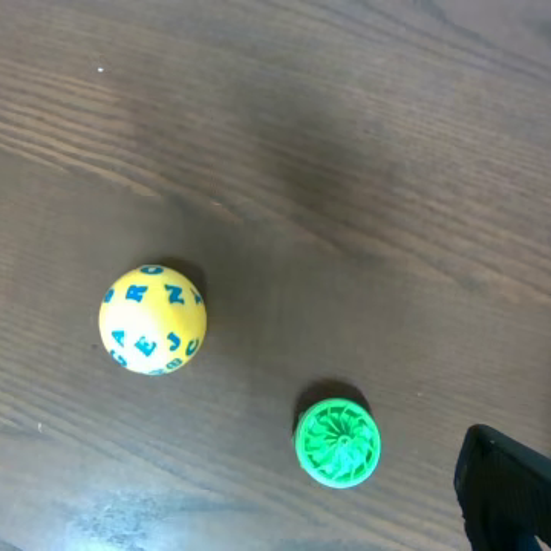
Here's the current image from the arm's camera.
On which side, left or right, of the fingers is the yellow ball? Left
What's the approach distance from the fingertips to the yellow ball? 17.4 centimeters
